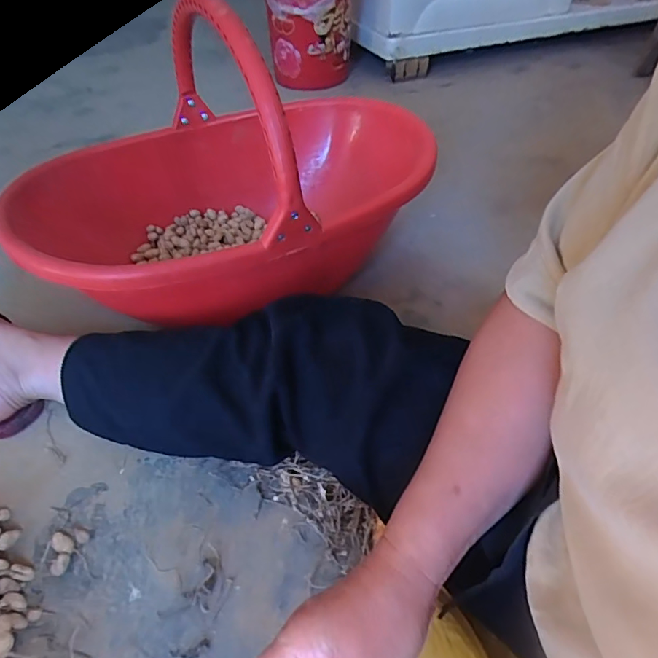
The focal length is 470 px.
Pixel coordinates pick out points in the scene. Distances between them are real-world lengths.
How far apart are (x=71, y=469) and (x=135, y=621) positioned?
17.3cm

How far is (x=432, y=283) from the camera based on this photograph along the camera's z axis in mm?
682

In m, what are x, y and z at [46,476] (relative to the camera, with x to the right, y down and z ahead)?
(-0.290, 0.151, 0.482)

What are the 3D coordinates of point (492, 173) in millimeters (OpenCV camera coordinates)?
(321, -304, 927)

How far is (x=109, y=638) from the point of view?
15.24 inches

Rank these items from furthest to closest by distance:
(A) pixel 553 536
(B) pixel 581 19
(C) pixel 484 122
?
(B) pixel 581 19, (C) pixel 484 122, (A) pixel 553 536

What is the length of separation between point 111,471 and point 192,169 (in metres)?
0.449

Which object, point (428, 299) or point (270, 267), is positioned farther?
point (428, 299)

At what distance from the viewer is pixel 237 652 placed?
14.98 inches

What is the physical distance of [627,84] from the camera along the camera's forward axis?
1.214 m

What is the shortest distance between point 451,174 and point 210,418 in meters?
0.708

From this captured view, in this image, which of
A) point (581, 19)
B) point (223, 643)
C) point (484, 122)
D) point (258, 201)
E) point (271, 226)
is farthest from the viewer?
point (581, 19)

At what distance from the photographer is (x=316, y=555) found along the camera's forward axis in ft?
1.407

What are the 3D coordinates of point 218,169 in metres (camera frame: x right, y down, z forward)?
(-0.174, -0.250, 0.732)

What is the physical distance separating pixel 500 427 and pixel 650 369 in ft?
0.464

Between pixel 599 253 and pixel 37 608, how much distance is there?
1.613 feet

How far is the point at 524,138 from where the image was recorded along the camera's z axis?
1.053 metres

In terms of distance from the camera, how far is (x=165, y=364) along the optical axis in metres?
0.446

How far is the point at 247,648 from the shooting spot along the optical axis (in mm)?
382

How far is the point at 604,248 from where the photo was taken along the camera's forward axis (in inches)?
7.89

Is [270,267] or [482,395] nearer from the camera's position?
[482,395]

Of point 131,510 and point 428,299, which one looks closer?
point 131,510

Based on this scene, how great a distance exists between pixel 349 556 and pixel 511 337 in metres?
0.243
